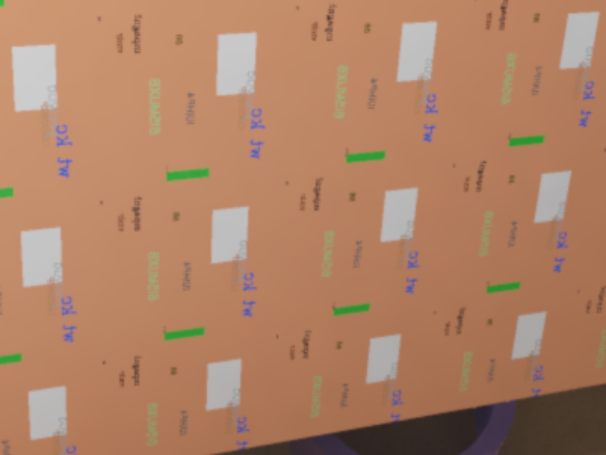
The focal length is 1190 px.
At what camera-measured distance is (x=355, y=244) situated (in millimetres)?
359

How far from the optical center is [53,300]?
1.099 ft

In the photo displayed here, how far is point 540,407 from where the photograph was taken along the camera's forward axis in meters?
0.544

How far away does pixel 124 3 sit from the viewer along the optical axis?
29.8 cm

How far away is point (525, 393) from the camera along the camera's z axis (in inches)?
16.33

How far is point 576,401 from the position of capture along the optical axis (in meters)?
0.546

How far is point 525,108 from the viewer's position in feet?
1.165
